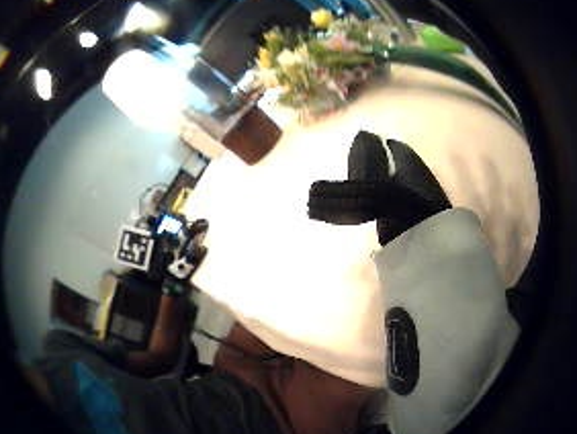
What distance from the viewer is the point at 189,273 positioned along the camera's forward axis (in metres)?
0.308

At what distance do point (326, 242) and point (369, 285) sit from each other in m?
0.053

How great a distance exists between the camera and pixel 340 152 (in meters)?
0.176

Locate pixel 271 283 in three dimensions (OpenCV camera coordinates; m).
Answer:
(-0.018, 0.073, 0.163)

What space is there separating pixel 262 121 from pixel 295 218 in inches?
9.46

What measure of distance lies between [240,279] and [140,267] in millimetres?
294

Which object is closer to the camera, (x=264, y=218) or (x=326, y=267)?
(x=326, y=267)

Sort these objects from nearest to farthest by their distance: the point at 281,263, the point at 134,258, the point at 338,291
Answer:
the point at 338,291, the point at 281,263, the point at 134,258

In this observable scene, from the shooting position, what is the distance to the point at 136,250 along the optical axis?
262 millimetres

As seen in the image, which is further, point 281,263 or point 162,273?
point 162,273

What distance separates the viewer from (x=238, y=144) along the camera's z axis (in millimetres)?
312

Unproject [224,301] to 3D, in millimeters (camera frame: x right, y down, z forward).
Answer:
(-91, 124, 197)

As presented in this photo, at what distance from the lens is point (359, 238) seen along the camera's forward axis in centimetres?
12.4

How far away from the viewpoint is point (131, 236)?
0.260 metres

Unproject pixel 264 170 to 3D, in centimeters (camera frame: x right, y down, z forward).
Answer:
(-4.3, -8.9, 29.5)

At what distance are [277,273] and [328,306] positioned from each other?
0.220 feet

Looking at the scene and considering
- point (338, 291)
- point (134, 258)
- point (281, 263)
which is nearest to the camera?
point (338, 291)

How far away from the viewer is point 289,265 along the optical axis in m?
0.159

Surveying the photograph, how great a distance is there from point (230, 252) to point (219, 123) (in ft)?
0.811

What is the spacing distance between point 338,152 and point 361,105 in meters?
0.098

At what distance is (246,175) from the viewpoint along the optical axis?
14.03 inches

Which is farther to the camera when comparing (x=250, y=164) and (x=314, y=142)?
(x=250, y=164)

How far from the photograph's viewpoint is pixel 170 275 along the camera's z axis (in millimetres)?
302
